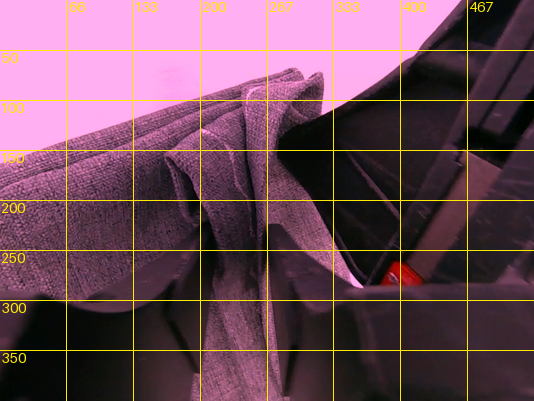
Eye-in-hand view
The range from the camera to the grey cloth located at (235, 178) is 14.5 centimetres.
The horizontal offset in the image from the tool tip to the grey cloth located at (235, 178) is 0.2 centimetres to the left.
